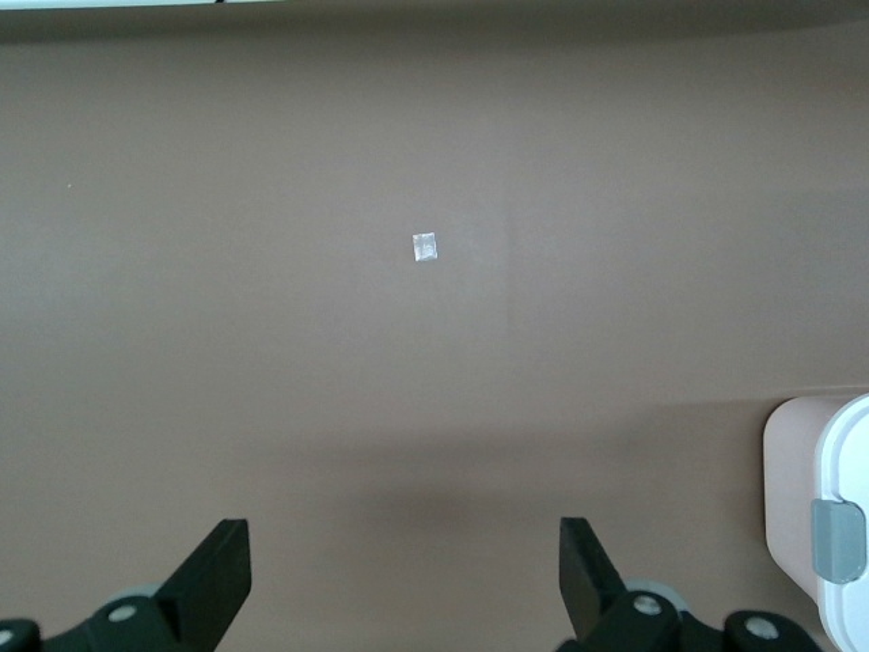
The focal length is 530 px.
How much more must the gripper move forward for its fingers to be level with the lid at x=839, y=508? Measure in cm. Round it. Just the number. 25
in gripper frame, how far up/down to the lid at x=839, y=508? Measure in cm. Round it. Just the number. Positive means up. -10
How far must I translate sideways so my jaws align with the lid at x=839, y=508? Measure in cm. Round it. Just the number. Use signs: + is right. +33
